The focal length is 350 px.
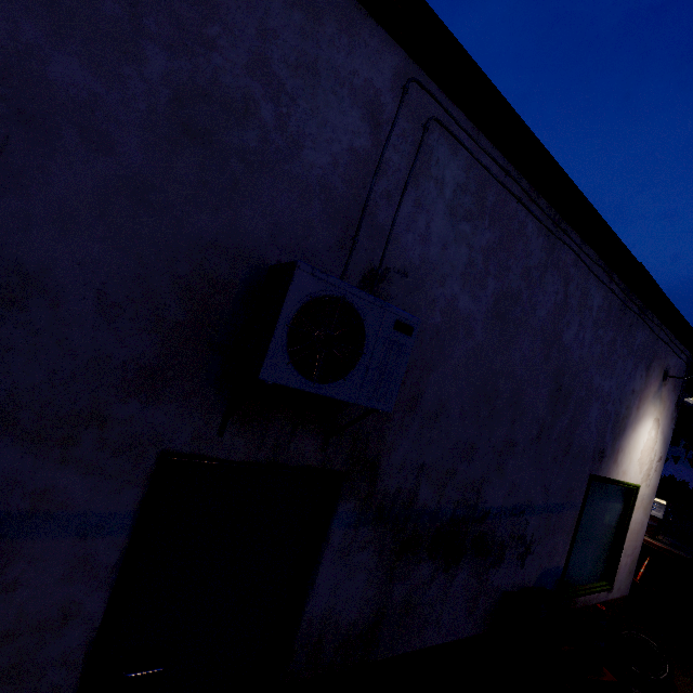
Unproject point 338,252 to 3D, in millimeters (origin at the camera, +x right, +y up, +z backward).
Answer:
(-48, 554, -2051)

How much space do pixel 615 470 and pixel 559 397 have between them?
2055mm

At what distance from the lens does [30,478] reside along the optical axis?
4.71 ft

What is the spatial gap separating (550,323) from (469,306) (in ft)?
3.93

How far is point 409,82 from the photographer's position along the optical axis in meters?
2.14

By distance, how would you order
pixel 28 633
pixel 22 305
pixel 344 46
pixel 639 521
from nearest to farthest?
pixel 22 305 → pixel 28 633 → pixel 344 46 → pixel 639 521

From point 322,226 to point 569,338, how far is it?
2967 millimetres

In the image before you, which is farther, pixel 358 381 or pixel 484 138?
pixel 484 138

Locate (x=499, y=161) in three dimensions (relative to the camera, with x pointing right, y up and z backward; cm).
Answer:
(119, 143, -268)

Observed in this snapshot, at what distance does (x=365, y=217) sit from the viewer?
2.12 metres

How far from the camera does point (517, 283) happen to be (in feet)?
9.82

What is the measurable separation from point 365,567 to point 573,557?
3541mm

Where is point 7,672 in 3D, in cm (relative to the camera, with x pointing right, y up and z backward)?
(-145, -139, -148)

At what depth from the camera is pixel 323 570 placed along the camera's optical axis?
7.51 feet

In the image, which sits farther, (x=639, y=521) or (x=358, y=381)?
(x=639, y=521)

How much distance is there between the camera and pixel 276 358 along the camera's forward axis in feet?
4.88

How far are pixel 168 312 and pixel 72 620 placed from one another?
1.47 m

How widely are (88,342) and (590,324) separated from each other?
4.41m

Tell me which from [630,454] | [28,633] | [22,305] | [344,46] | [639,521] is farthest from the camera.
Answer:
[639,521]

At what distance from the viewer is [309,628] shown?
7.51ft

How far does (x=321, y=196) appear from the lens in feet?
6.40

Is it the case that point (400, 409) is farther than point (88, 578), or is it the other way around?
point (400, 409)

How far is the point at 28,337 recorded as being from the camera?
4.52ft
